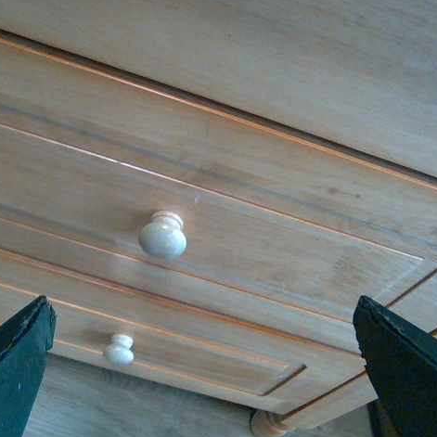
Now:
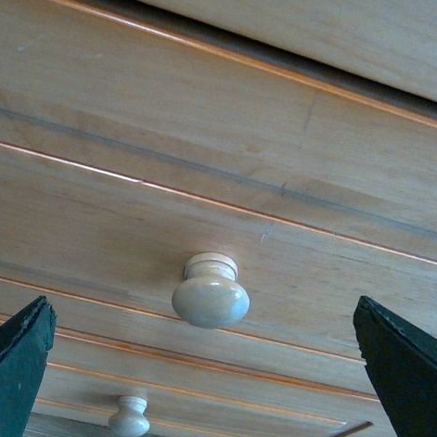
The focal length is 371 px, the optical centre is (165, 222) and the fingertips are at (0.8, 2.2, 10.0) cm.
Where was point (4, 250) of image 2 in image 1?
[36, 206]
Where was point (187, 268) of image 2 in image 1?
[150, 220]
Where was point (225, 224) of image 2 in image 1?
[172, 191]
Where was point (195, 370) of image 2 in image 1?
[165, 309]
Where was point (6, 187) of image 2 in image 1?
[41, 164]
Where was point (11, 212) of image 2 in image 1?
[43, 179]
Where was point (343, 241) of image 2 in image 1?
[245, 205]
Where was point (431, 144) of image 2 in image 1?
[277, 144]
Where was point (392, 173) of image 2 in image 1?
[261, 160]
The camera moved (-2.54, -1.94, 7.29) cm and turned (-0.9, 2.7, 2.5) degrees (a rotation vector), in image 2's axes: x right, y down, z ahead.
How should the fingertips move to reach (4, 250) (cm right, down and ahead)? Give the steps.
Match in image 1: (36, 206)
Lens distortion: small
Corrected for the turn = (36, 206) rotated by (0.9, -2.7, -2.5) degrees = (15, 206)
Shift in y = 206 − 250 = -44 px
Pixels from centre = 206 − 222 = -16 px
Depth = (focal length × move down − pixels from centre × move ahead) / shift = (371 × (-1.94) − (-16) × 7.29) / (-44) = (-719.74 − (-116.64)) / (-44) = -603.1 / (-44) = 13.7 cm
Right of the camera = (x − centre x) × depth / focal length = (4 − 165) × 13.7 / 371 = -5.9 cm
Down from the camera = (y − centre y) × depth / focal length = (250 − 222) × 13.7 / 371 = 1.0 cm
From the fingertips = (right, down, depth) − fingertips = (-5.9, 1.0, 13.7) − (0.8, 2.2, 10.0) = (-6.7, -1.2, 3.7) cm
Between the fingers? no
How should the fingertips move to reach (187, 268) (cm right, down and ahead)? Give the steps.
Match in image 1: (150, 220)
Lens distortion: small
Corrected for the turn = (150, 220) rotated by (0.9, -2.7, -2.5) degrees = (132, 215)
Shift in x = 132 − 187 = -55 px
Pixels from centre = 132 − 165 = -33 px
Depth = (focal length × move right − pixels from centre × move ahead) / shift = (371 × (-2.54) − (-33) × 7.29) / (-55) = (-942.34 − (-240.57)) / (-55) = -701.77 / (-55) = 12.8 cm
Right of the camera = (x − centre x) × depth / focal length = (187 − 165) × 12.8 / 371 = 0.8 cm
Down from the camera = (y − centre y) × depth / focal length = (268 − 222) × 12.8 / 371 = 1.6 cm
From the fingertips = (right, down, depth) − fingertips = (0.8, 1.6, 12.8) − (0.8, 2.2, 10.0) = (0.0, -0.6, 2.8) cm
Between the fingers? no
